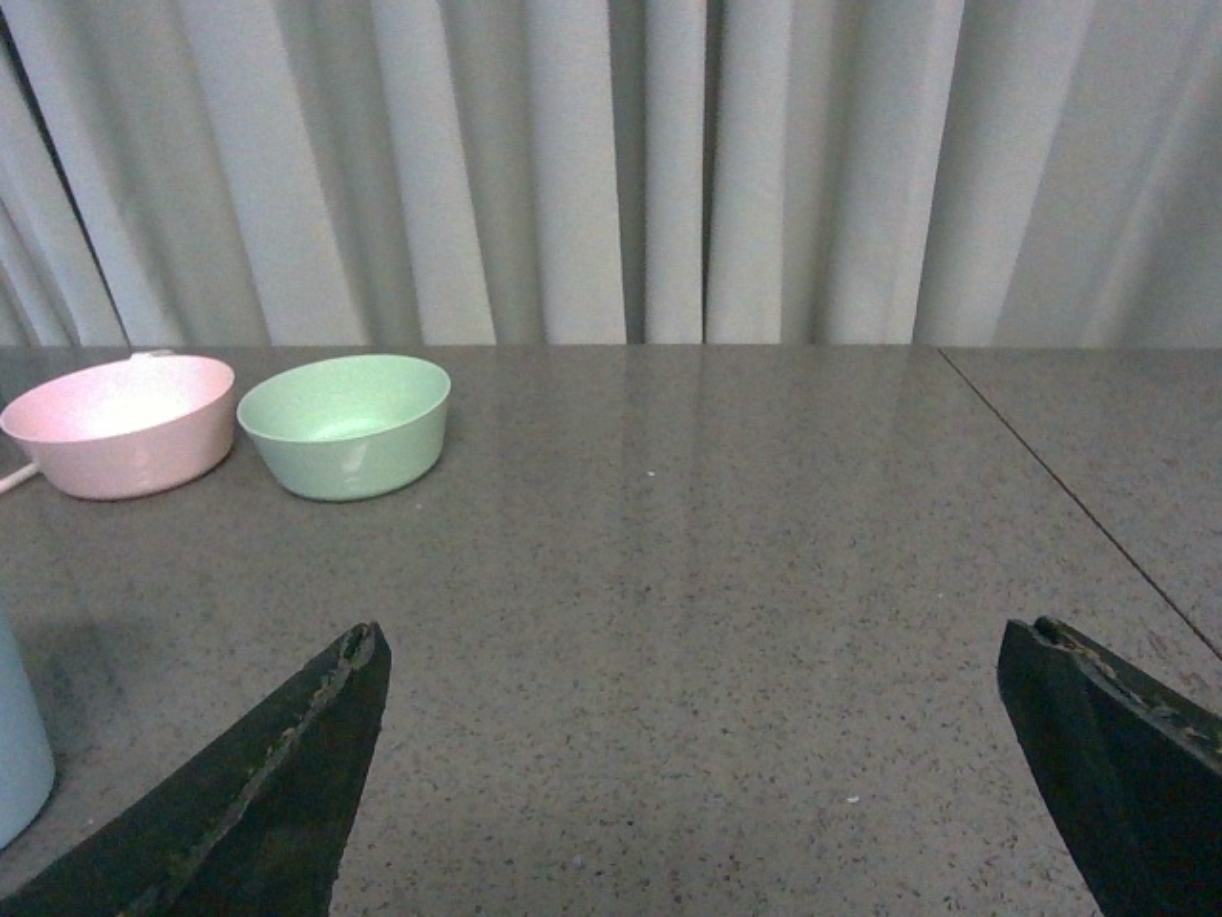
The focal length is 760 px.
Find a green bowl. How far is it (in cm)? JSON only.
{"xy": [363, 411], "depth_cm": 49.3}
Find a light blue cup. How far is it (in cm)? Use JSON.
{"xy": [23, 721], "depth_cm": 24.4}
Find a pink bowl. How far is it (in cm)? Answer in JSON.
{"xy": [128, 453], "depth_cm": 40.6}
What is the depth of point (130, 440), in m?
0.402
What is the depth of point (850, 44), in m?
0.535
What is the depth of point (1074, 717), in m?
0.086
